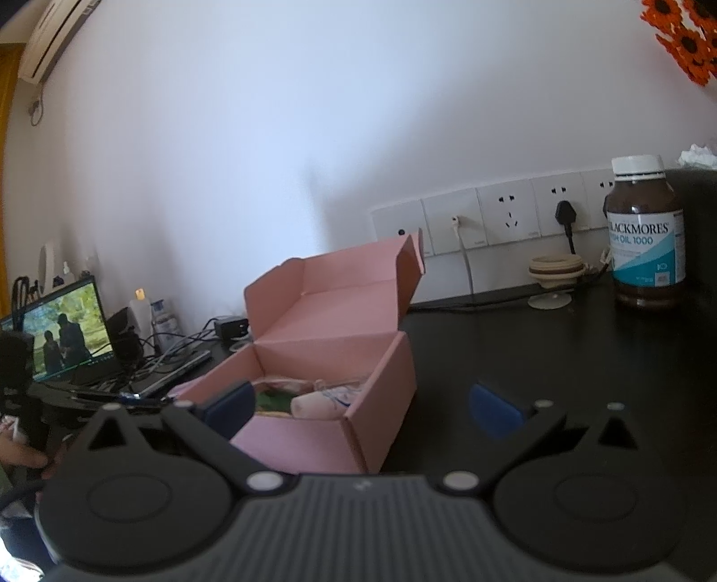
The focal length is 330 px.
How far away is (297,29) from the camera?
1.452ft

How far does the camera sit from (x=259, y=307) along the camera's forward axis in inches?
14.11

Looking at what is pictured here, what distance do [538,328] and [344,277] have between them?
0.24 metres

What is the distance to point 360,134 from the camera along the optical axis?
19.14 inches

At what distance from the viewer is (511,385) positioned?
0.817ft

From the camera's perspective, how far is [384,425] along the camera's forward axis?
0.691ft

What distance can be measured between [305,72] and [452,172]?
1.027ft

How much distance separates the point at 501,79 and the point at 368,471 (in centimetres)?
53.0

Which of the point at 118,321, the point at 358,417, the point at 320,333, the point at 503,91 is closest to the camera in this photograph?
the point at 358,417

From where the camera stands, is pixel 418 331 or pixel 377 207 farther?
pixel 377 207

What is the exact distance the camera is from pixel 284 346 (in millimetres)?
326

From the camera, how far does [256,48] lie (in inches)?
18.81

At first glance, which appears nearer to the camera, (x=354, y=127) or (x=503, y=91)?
(x=503, y=91)

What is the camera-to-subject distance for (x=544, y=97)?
0.37 meters

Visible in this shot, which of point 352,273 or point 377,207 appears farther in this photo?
point 377,207

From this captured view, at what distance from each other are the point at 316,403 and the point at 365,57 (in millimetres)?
520

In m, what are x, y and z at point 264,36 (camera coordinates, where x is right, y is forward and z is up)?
(-0.184, 0.463, 0.518)

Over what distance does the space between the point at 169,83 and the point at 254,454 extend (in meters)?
0.81

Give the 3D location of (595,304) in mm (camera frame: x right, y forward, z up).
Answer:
(284, 327, 1)

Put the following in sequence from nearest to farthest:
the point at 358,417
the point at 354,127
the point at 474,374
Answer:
the point at 358,417
the point at 474,374
the point at 354,127

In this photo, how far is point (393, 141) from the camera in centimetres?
47.4

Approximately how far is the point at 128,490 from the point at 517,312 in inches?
16.19

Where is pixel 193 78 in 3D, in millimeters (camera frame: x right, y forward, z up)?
(-368, 537, 501)
